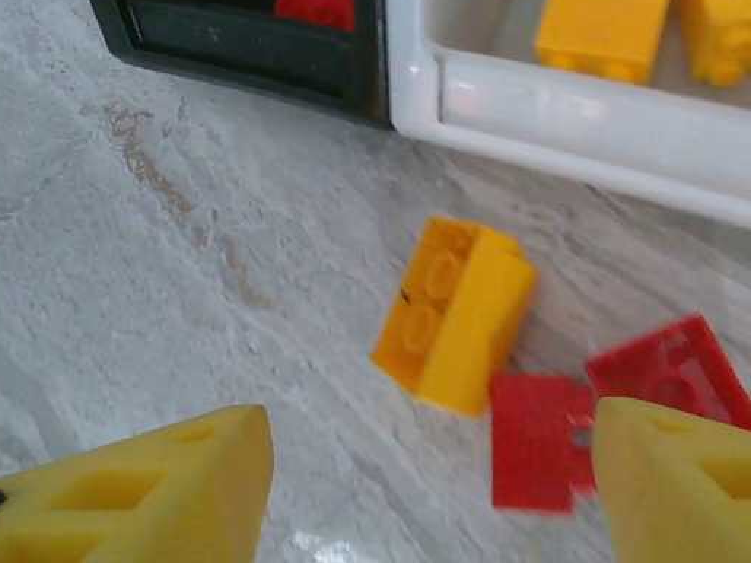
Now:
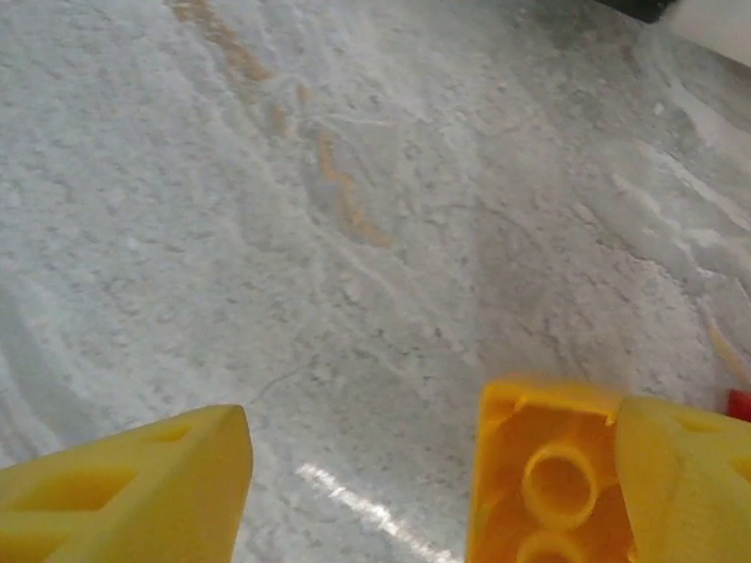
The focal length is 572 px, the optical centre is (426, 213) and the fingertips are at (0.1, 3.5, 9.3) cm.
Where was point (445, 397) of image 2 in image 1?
[318, 410]
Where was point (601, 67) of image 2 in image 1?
[400, 162]
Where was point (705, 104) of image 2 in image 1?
[468, 174]
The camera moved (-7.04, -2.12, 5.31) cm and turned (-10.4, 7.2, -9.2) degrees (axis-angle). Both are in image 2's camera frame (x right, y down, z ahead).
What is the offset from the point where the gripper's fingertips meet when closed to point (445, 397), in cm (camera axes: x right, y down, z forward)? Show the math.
Match in image 1: (318, 410)
Lens distortion: small
Corrected for the turn = (318, 410) rotated by (10.4, -7.2, 9.2) degrees = (226, 280)
Shift in x = 226 − 445 = -219 px
Pixels from centre = 226 − 426 = -200 px
Depth = (focal length × move right − pixels from centre × move ahead) ÷ shift = (572 × (-7.04) − (-200) × 5.31) ÷ (-219) = (-4026.88 − (-1062)) ÷ (-219) = -2964.88 ÷ (-219) = 13.5 cm
Right of the camera = (x − centre x) × depth ÷ focal length = (445 − 426) × 13.5 ÷ 572 = 0.4 cm
Down from the camera = (y − centre y) × depth ÷ focal length = (397 − 213) × 13.5 ÷ 572 = 4.3 cm
Offset = (right, down, depth) − fingertips = (0.4, 4.3, 13.5) − (0.1, 3.5, 9.3) = (0.3, 0.8, 4.2) cm
Between the fingers? no
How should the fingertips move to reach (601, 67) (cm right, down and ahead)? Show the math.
Match in image 1: (400, 162)
Lens distortion: small
Corrected for the turn = (400, 162) rotated by (10.4, -7.2, 9.2) degrees = (343, 44)
Shift in x = 343 − 601 = -258 px
Pixels from centre = 343 − 426 = -83 px
Depth = (focal length × move right − pixels from centre × move ahead) ÷ shift = (572 × (-7.04) − (-83) × 5.31) ÷ (-258) = (-4026.88 − (-440.73)) ÷ (-258) = -3586.15 ÷ (-258) = 13.9 cm
Right of the camera = (x − centre x) × depth ÷ focal length = (601 − 426) × 13.9 ÷ 572 = 4.3 cm
Down from the camera = (y − centre y) × depth ÷ focal length = (67 − 213) × 13.9 ÷ 572 = -3.5 cm
Offset = (right, down, depth) − fingertips = (4.3, -3.5, 13.9) − (0.1, 3.5, 9.3) = (4.2, -7.0, 4.6) cm
Between the fingers? no
